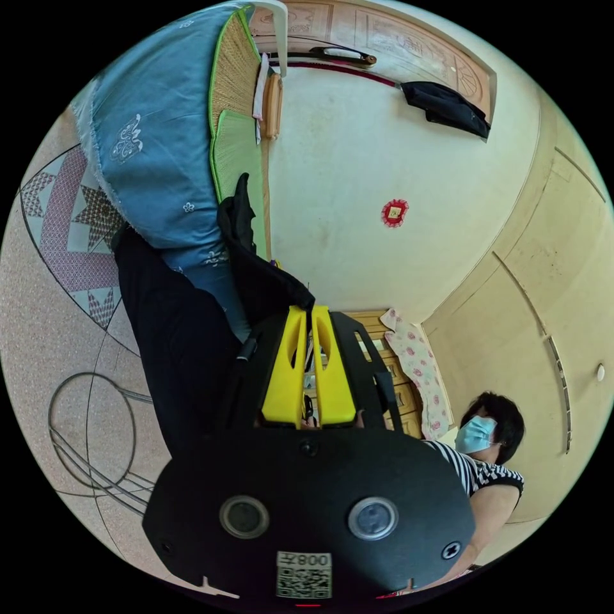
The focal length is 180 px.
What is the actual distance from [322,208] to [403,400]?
2626mm

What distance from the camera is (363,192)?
145.9cm

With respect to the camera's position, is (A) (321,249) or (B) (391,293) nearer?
(A) (321,249)

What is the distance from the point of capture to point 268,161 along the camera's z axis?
45.42 inches

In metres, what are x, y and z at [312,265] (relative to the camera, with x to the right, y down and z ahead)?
(0.044, -0.574, 2.148)

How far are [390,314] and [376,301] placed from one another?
0.368m

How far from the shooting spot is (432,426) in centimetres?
183.3

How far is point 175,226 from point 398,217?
81.41 inches

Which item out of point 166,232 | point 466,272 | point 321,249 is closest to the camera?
point 166,232

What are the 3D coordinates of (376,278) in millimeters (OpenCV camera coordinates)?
(962, -490, 2435)

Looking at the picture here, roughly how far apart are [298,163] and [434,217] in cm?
167.9

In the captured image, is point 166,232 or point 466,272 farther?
point 466,272

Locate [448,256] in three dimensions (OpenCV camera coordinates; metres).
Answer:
(2.128, -0.867, 2.187)

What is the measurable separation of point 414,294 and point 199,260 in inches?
127.41

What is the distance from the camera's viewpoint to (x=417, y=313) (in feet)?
11.205

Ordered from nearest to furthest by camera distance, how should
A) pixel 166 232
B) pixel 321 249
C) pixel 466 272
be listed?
1. pixel 166 232
2. pixel 321 249
3. pixel 466 272

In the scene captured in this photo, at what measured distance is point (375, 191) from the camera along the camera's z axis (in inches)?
57.31

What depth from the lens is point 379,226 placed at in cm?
177.9

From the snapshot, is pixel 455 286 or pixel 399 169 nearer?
pixel 399 169

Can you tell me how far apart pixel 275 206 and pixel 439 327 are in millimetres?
3890

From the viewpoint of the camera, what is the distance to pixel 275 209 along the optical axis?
1529mm

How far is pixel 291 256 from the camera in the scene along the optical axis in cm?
199.5

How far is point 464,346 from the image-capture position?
8.747 feet
